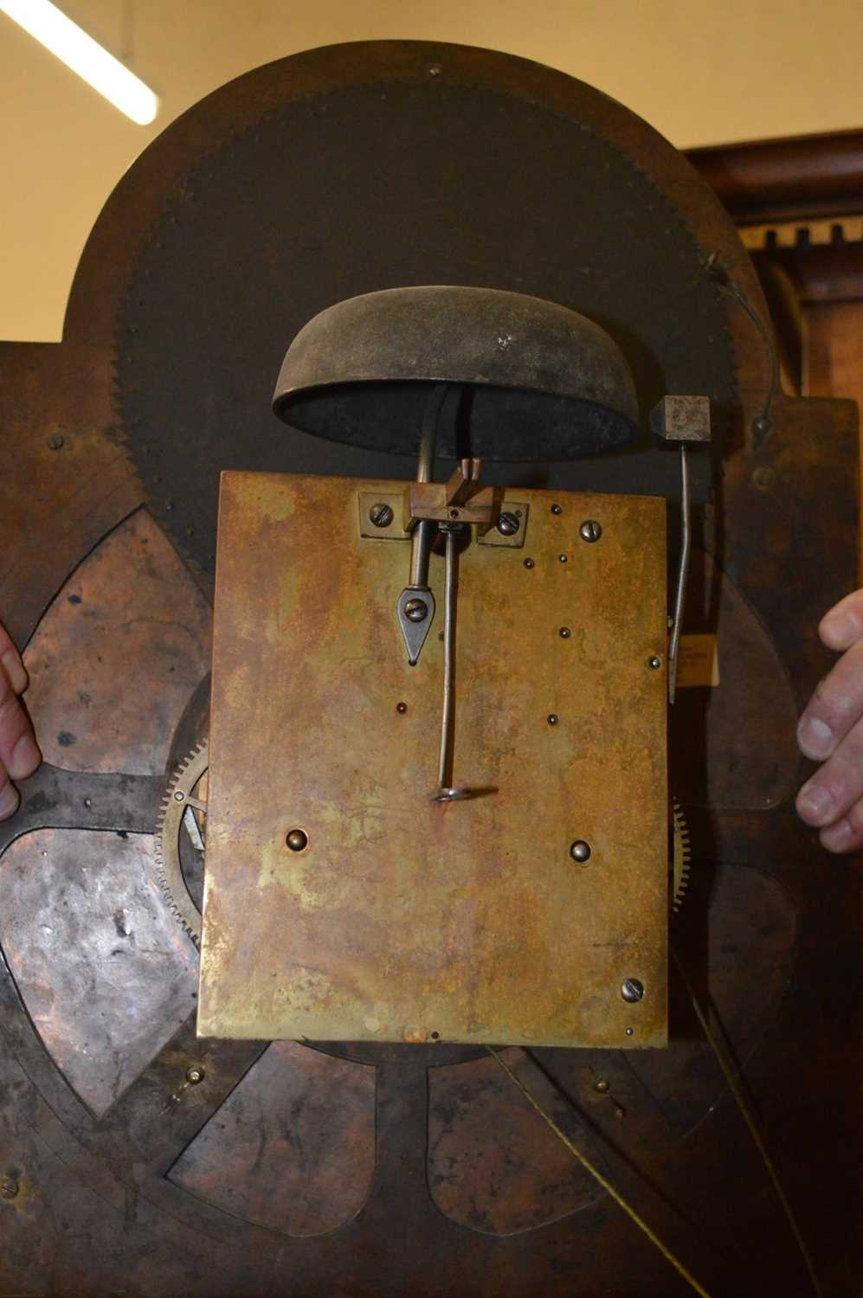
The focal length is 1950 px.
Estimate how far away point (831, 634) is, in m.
0.66
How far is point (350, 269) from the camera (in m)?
0.67
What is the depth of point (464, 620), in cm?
59.2
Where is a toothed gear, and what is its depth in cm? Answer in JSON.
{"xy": [171, 836], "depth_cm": 62.8}
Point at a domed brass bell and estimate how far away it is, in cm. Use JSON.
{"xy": [480, 365], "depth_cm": 53.1}
